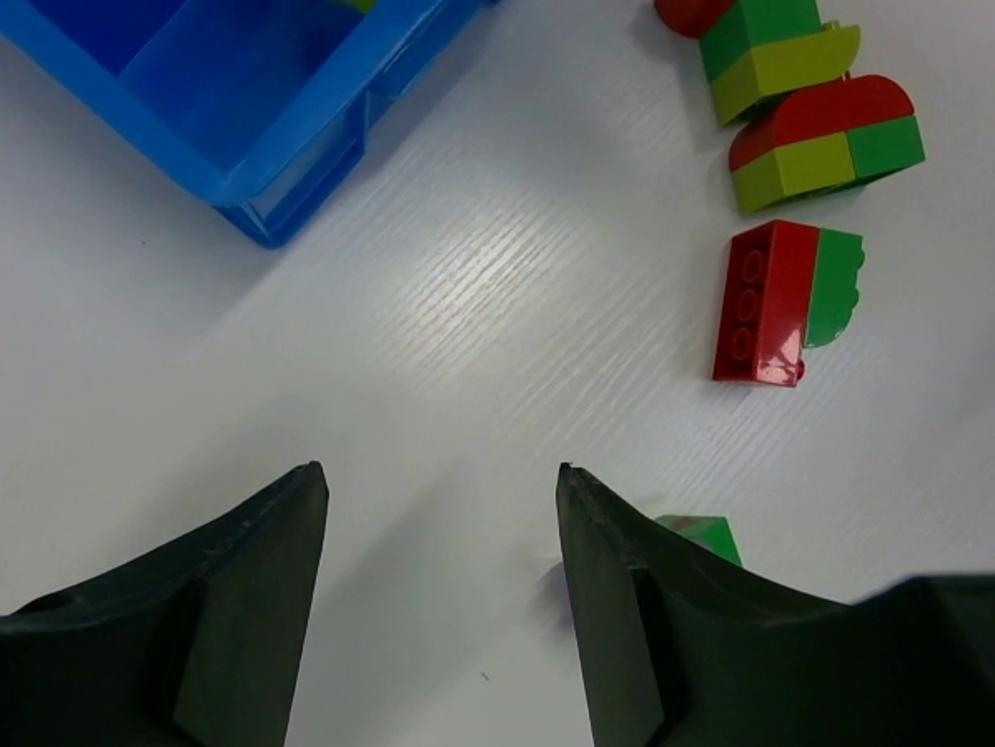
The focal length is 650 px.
Would turning the camera left swing it toward or away from the yellow-green lego at pixel (797,170)? Answer: away from
If I flick the bright blue rectangular plastic tray at pixel (253,98) sideways toward whichever left-or-right border of the image is closest, does it go right or left? Answer: left
